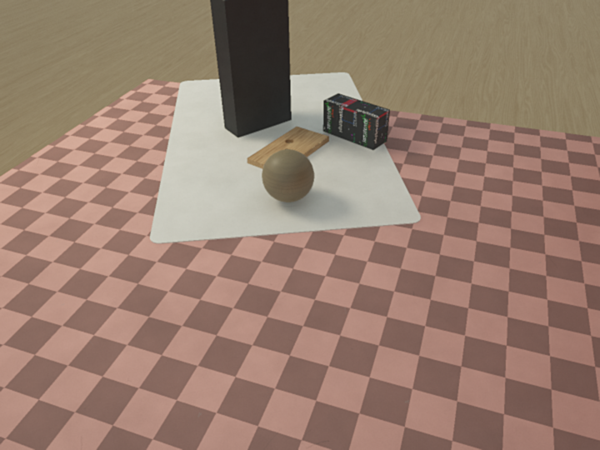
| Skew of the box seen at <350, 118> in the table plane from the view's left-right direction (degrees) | 41 |
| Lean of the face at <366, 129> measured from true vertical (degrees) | 0 |
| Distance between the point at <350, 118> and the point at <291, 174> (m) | 0.20 |
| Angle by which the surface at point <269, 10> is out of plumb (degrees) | 0 |
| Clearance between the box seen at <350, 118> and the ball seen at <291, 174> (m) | 0.14 |
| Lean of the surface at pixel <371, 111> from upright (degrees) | 88 |
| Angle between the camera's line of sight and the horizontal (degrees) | 37 |
